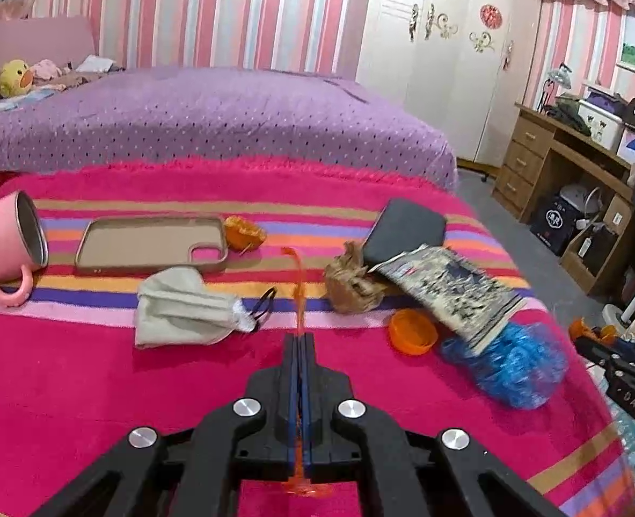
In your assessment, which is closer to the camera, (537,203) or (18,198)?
(18,198)

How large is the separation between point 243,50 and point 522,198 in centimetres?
242.1

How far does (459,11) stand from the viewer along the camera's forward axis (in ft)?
5.96

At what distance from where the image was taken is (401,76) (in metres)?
2.11

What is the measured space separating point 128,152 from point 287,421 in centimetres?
102.4

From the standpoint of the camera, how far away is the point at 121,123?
31.74 inches

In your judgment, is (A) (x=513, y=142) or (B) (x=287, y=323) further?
(A) (x=513, y=142)

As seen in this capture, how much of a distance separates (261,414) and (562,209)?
7.190 ft

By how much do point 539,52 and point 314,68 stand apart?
2056 mm

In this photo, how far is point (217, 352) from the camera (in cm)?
21.5

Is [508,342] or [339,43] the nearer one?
[508,342]

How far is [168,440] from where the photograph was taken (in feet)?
0.22

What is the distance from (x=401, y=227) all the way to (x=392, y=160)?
2.395ft

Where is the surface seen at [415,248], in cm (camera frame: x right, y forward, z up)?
(10.3, 33.9, 1.1)

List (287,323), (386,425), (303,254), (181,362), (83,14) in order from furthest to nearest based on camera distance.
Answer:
(83,14), (303,254), (287,323), (181,362), (386,425)

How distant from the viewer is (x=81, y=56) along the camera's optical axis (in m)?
1.78

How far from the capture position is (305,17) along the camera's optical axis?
2.24 metres

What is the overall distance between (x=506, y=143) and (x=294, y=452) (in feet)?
10.39

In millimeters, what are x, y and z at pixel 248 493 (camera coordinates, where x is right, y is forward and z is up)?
(-35, 142, -125)

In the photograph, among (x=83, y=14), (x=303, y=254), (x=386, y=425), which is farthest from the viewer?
(x=83, y=14)

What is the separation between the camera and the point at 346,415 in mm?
75

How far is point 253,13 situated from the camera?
2150 millimetres

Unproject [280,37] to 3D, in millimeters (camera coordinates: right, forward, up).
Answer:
(-281, 2318, 1846)
